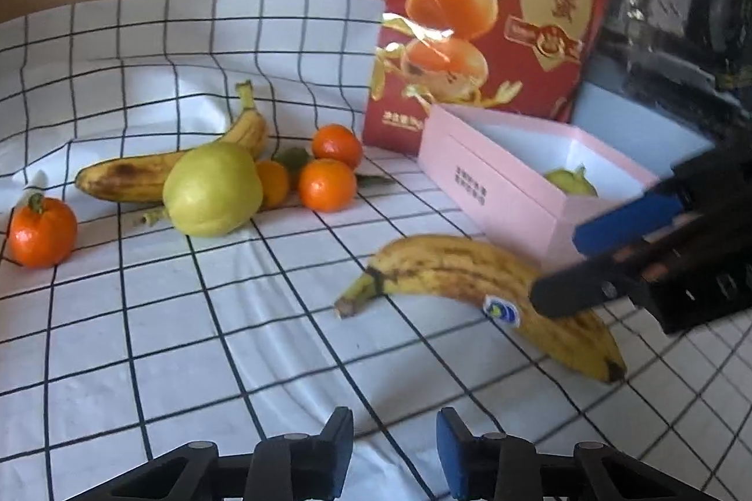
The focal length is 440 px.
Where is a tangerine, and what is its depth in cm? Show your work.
Pixel: (326, 181)
Opposite edges: (298, 185), (356, 185)
Size in pixels = 356 - 298 = 58 px
True size ≈ 4.3 cm
Depth = focal length * true size / size in pixels = 440 * 4.3 / 58 = 32.6 cm
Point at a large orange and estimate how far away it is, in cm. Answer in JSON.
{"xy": [455, 3], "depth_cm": 33.6}
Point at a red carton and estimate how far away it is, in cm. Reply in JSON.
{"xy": [491, 18], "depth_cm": 34.9}
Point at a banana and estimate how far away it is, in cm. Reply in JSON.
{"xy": [478, 273], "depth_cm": 23.6}
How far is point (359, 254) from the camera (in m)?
0.28
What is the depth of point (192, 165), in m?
0.23
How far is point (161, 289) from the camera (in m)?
0.23
